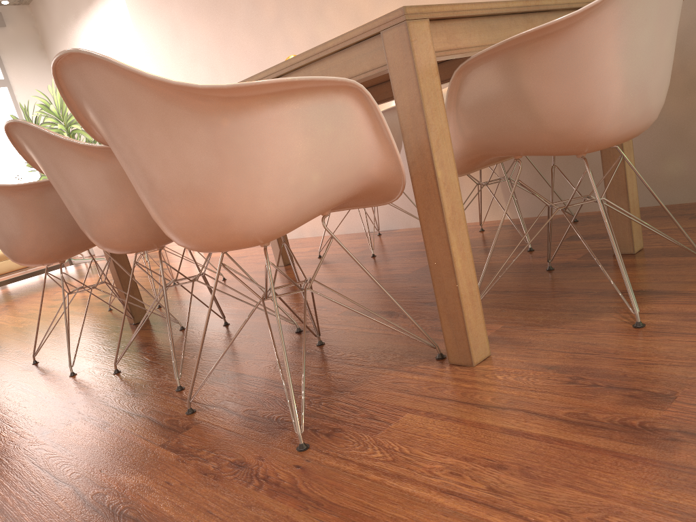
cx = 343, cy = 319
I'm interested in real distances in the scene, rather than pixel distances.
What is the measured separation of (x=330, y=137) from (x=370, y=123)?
11 cm

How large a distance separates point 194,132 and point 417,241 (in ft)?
7.27

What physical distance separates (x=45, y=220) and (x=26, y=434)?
85cm

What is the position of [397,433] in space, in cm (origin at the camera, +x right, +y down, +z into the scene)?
(11, 23, 122)

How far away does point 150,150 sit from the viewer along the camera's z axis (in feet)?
3.89

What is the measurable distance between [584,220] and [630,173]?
2.53ft

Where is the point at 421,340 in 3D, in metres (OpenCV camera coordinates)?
(0.20, 0.06, 1.53)

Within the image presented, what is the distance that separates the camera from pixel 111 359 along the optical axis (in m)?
2.38

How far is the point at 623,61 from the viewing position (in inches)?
52.8

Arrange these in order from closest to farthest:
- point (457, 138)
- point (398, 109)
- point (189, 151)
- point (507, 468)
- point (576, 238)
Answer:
point (507, 468)
point (189, 151)
point (398, 109)
point (457, 138)
point (576, 238)

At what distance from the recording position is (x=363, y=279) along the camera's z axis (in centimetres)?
266

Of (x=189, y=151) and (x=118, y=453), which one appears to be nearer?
(x=189, y=151)

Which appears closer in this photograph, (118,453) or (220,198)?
(220,198)

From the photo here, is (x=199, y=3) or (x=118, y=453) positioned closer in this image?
(x=118, y=453)

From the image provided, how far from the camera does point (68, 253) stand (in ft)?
7.63

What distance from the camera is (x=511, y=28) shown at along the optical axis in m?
1.51

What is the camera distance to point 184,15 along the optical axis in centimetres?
462

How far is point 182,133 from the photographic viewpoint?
3.73 feet

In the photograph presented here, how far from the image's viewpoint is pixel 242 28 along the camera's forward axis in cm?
419

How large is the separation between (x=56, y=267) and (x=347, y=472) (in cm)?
575

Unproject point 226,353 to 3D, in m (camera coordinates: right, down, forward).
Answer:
(-0.40, 0.12, 2.06)

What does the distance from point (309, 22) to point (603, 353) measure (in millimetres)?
3162

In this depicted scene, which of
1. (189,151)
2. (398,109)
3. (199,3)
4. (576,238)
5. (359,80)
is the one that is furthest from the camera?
(199,3)
